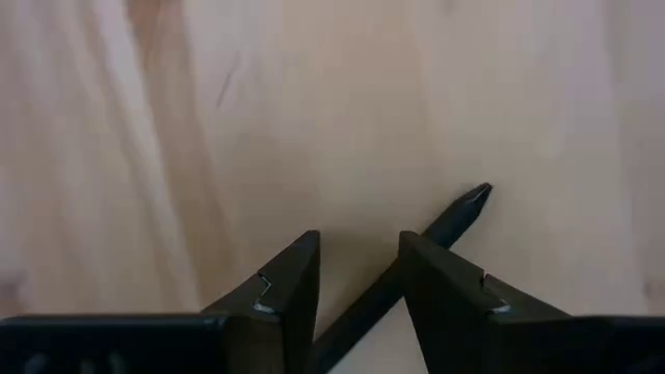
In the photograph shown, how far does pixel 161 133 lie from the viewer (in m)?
0.103

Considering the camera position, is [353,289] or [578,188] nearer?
[353,289]

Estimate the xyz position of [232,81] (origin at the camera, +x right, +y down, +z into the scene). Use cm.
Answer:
(-3.3, -3.5, 10.8)

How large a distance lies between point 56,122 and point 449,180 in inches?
5.08

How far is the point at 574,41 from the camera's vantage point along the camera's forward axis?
14.2 centimetres

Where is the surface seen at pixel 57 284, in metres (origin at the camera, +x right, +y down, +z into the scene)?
(-0.081, 0.028, 0.097)

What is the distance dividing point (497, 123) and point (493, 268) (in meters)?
0.058

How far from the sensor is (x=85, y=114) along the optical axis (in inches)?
3.86

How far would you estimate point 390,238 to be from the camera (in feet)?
0.402

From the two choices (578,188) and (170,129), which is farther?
(578,188)

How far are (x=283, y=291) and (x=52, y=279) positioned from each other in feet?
0.255

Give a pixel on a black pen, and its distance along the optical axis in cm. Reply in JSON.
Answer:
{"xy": [456, 212], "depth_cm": 12.0}

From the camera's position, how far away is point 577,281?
0.474 feet

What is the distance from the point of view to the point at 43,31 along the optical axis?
0.095 metres

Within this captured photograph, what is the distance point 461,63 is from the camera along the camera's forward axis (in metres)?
0.129

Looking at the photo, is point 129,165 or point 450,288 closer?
point 450,288

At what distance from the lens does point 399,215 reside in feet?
0.404

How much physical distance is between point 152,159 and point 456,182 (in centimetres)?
10.6
